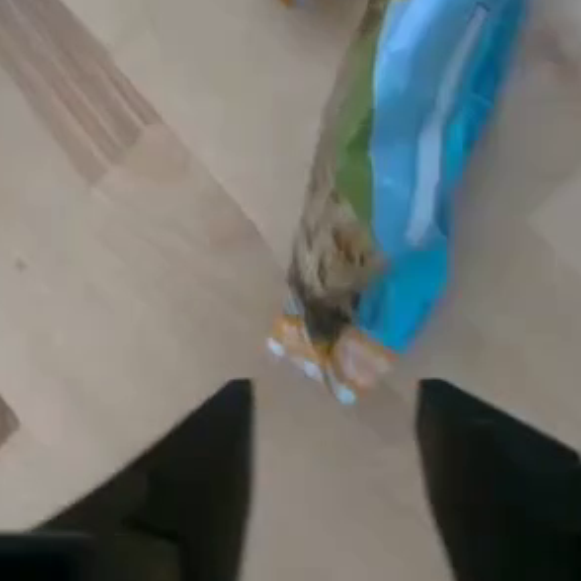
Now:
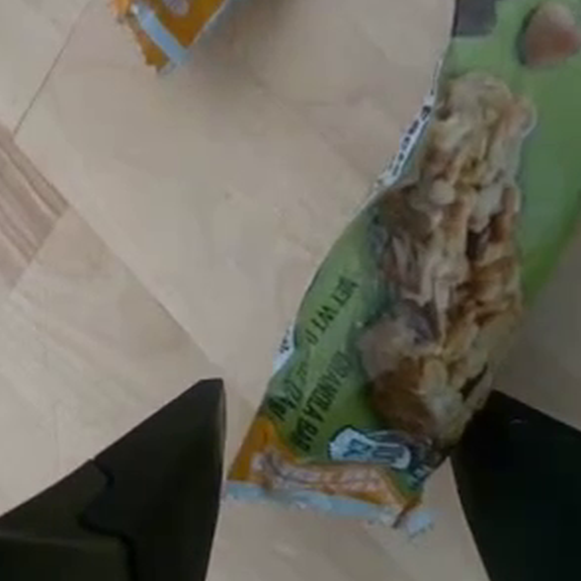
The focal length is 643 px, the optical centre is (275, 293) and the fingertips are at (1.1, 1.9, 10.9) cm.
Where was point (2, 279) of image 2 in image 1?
[84, 179]
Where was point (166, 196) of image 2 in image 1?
[252, 113]
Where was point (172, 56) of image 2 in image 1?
out of view
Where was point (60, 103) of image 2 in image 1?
[159, 27]
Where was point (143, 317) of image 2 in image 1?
[216, 214]
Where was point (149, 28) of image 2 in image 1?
out of view
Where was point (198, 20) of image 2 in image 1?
out of view
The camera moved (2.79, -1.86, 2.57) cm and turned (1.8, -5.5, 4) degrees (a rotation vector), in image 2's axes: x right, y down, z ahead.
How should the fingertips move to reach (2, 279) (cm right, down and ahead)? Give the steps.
Match in image 1: (84, 179)
Lens distortion: small
Corrected for the turn = (84, 179) rotated by (-1.8, 5.5, -4) degrees = (144, 213)
Disparity in x = 144 - 2 = 142 px
Pixels from centre = 144 - 275 = -131 px
Depth = (focal length · move right - pixels from centre · move ahead) / disparity = (643 · 2.79 - (-131) · 2.57) / 142 = (1793.97 - (-336.67)) / 142 = 2130.64 / 142 = 15.0 cm
Right of the camera = (x - centre x) · depth / focal length = (2 - 275) · 15.0 / 643 = -6.4 cm
Down from the camera = (y - centre y) · depth / focal length = (279 - 293) · 15.0 / 643 = -0.3 cm
Offset = (right, down, depth) - fingertips = (-6.4, -0.3, 15.0) - (1.1, 1.9, 10.9) = (-7.5, -2.2, 4.1) cm
Between the fingers? no
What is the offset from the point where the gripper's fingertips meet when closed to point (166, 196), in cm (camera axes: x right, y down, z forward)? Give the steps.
Match in image 1: (252, 113)
Lens distortion: small
Corrected for the turn = (252, 113) rotated by (-1.8, 5.5, -4) degrees = (302, 134)
Disparity in x = 302 - 166 = 136 px
Pixels from centre = 302 - 275 = 27 px
Depth = (focal length · move right - pixels from centre · move ahead) / disparity = (643 · 2.79 - 27 · 2.57) / 136 = (1793.97 - 69.39) / 136 = 1724.58 / 136 = 12.7 cm
Right of the camera = (x - centre x) · depth / focal length = (166 - 275) · 12.7 / 643 = -2.2 cm
Down from the camera = (y - centre y) · depth / focal length = (196 - 293) · 12.7 / 643 = -1.9 cm
Offset = (right, down, depth) - fingertips = (-2.2, -1.9, 12.7) - (1.1, 1.9, 10.9) = (-3.3, -3.8, 1.8) cm
Between the fingers? no
